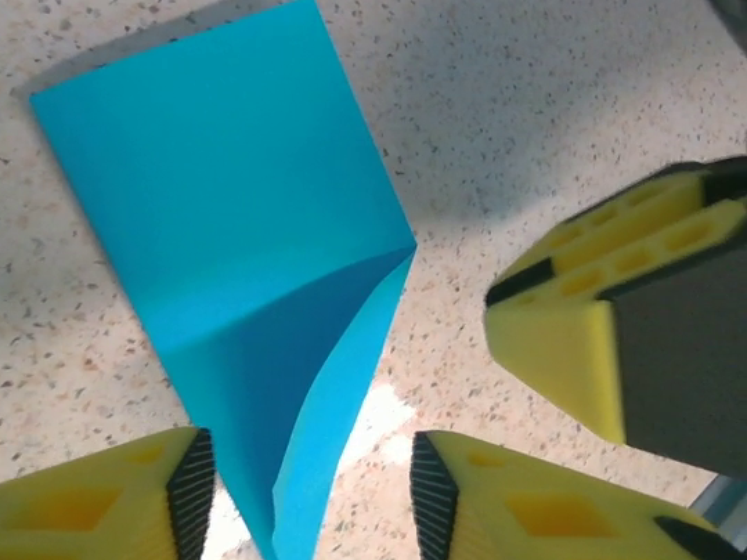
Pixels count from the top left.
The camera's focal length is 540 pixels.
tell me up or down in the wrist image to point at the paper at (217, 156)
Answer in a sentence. For pointing at the paper, the required shift in the wrist image is up.
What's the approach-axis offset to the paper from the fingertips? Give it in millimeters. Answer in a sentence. The approach depth from the fingertips to the paper is about 102 millimetres.
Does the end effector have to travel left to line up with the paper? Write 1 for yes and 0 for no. 1
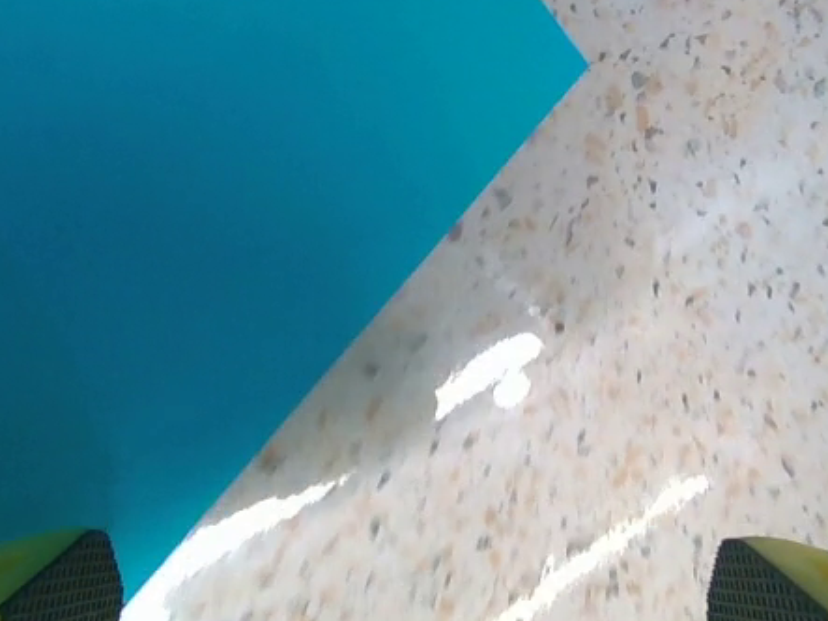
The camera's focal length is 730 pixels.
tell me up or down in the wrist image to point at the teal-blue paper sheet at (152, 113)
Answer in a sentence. For pointing at the teal-blue paper sheet, the required shift in the wrist image is up.
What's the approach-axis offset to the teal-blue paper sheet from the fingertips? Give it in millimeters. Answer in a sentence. The approach depth from the fingertips to the teal-blue paper sheet is about 27 millimetres.
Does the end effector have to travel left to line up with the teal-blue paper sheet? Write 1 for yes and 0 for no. 1
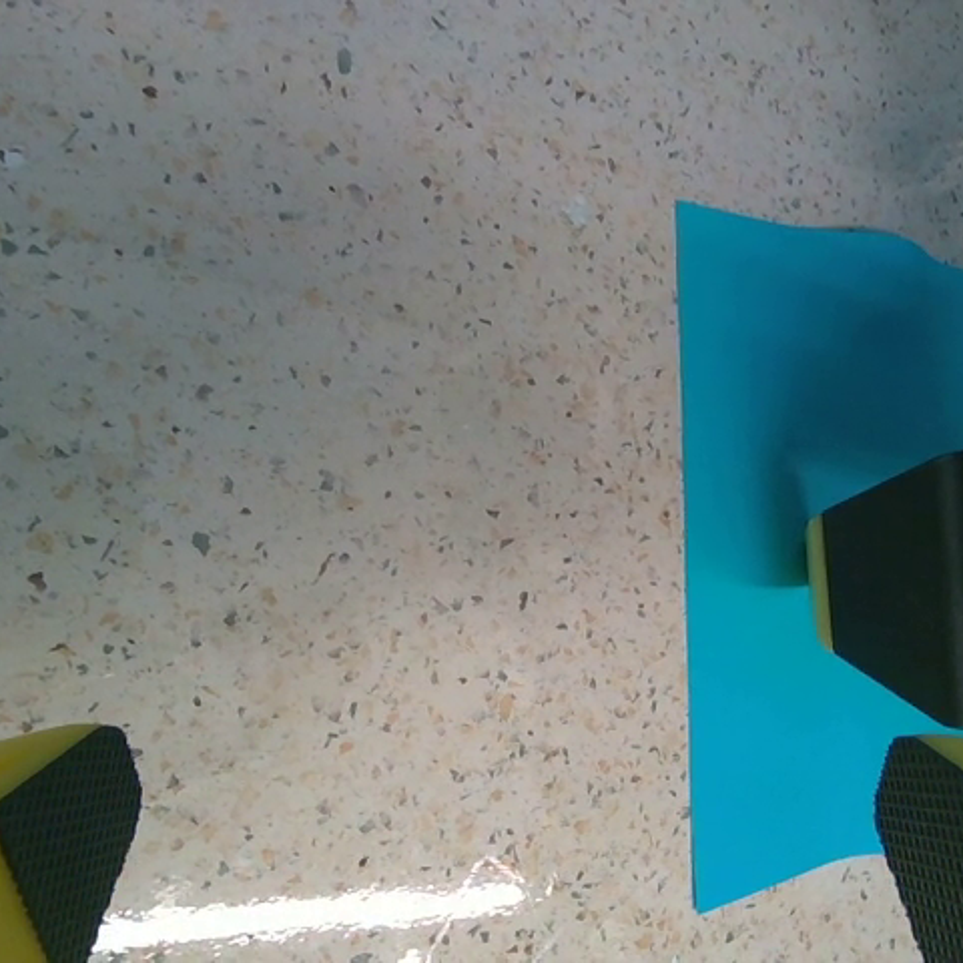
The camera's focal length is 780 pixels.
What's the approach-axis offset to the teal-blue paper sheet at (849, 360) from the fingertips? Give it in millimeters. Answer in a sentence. The approach depth from the fingertips to the teal-blue paper sheet is about 168 millimetres.
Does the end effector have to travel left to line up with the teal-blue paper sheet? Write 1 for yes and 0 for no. 0
